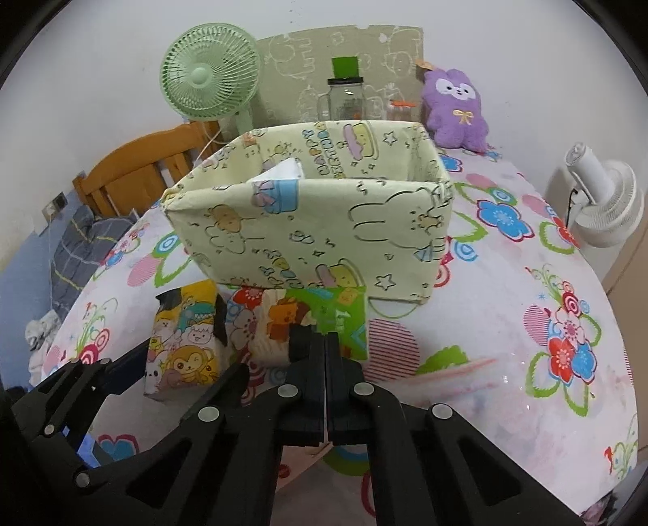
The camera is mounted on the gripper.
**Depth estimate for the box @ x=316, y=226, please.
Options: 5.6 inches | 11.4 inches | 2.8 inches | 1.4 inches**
5.6 inches

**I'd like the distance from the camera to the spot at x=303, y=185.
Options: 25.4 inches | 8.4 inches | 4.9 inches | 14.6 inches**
4.9 inches

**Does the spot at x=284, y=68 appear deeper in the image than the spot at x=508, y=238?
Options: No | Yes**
Yes

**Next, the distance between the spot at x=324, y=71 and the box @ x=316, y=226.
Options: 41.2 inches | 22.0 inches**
22.0 inches

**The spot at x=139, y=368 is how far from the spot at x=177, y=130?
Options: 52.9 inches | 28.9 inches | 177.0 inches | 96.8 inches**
28.9 inches

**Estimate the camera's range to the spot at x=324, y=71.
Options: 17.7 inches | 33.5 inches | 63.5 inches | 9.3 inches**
17.7 inches

